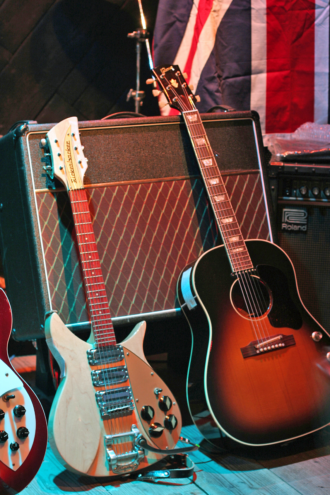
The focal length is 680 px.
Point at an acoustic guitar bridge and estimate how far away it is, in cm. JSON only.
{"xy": [267, 345], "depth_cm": 176.8}
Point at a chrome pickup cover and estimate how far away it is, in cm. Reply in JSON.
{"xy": [115, 400], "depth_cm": 167.3}
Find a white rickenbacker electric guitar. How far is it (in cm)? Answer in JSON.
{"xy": [100, 367], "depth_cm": 168.9}
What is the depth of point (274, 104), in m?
2.58
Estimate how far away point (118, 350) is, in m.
1.72
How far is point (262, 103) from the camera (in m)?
2.58
